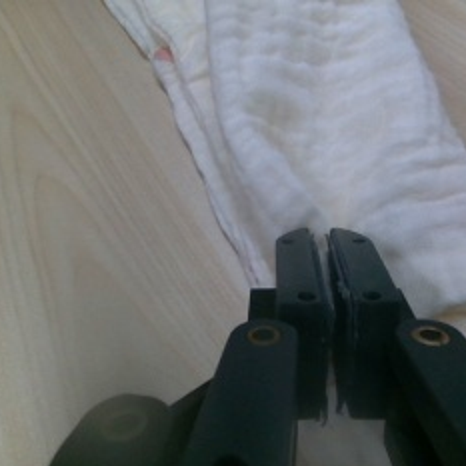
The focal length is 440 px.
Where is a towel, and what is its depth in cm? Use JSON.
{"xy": [339, 121], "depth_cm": 13.1}
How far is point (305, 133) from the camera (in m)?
0.132
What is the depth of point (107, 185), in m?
0.147
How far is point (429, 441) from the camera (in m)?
0.062
